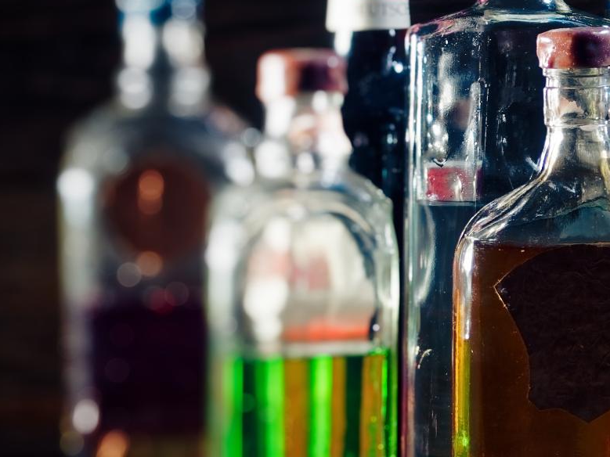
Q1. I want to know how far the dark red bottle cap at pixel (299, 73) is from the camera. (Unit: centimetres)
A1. 74.6 cm

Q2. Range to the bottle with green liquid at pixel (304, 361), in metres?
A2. 0.864 m

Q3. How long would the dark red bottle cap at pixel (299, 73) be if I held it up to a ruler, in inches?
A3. 1.1 in

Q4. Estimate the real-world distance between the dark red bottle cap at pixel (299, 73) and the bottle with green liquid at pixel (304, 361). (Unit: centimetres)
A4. 15.3 cm

